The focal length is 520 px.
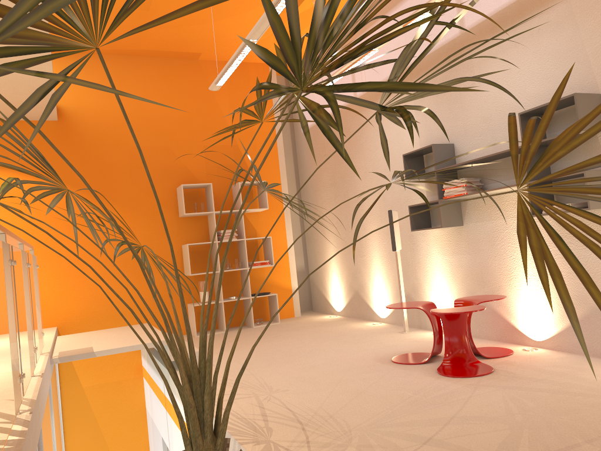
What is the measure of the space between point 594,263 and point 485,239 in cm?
107

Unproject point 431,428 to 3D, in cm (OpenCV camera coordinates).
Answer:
(68, 105, 270)

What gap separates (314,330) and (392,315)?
37.6 inches

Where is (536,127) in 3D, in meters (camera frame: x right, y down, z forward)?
(1.80, -0.75, 3.97)

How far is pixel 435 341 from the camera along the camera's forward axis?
13.7 ft

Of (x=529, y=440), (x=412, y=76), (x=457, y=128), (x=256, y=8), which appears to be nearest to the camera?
(x=529, y=440)

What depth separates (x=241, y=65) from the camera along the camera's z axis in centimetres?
773

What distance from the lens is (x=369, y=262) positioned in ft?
21.4

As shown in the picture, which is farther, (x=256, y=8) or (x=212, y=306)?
(x=212, y=306)

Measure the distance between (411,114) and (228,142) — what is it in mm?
5616

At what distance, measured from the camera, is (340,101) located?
22.6 feet

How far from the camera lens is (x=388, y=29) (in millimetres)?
1262

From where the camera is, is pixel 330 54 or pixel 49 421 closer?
pixel 330 54

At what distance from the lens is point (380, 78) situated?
19.7ft

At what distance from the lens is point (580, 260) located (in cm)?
382

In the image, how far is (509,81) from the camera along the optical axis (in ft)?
14.1

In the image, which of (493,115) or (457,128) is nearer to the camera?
(493,115)

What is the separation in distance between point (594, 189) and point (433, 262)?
3.93 metres

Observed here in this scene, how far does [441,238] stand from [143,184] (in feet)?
13.2

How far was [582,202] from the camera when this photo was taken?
3.77 m

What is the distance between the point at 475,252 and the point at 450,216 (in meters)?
0.40

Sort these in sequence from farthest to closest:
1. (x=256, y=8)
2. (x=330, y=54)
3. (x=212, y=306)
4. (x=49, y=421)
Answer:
1. (x=212, y=306)
2. (x=256, y=8)
3. (x=49, y=421)
4. (x=330, y=54)

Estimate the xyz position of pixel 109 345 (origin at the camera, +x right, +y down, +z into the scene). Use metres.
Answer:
(-1.75, 1.10, 4.76)
